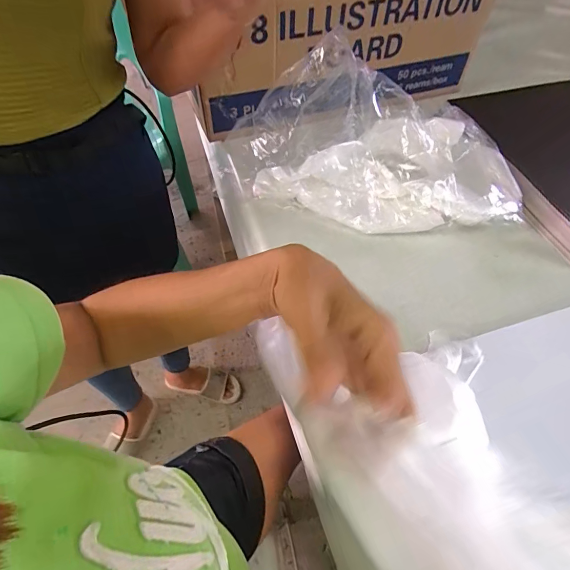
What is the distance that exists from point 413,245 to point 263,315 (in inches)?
13.19

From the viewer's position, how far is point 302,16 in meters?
0.565

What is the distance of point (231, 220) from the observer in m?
0.602

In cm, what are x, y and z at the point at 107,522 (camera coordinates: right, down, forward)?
(-8.6, 11.5, 18.8)

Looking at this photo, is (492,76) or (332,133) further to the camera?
(492,76)

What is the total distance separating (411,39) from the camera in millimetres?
669

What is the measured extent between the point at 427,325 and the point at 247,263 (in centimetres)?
27.7

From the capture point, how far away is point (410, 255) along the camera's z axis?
53.0cm

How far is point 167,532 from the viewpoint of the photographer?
213 mm

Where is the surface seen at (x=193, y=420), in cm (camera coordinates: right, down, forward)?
(-30.7, 45.5, 130.1)

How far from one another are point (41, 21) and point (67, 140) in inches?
4.94

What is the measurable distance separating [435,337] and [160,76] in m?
0.454

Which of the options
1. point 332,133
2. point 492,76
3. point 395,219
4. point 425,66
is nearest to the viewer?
point 332,133

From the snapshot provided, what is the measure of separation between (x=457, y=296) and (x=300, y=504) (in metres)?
0.880

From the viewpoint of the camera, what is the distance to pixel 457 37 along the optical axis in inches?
27.59

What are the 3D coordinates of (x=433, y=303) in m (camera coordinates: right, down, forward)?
(0.185, 0.023, 0.483)

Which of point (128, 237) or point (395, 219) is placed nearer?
point (395, 219)

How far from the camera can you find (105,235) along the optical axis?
73.5 centimetres

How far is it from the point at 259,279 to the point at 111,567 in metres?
0.178

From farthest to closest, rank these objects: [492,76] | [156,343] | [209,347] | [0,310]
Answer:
[209,347], [492,76], [156,343], [0,310]

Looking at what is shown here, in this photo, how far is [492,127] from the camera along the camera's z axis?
835 millimetres

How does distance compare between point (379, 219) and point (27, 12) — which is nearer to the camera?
point (27, 12)

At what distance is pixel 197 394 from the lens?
1.305 m
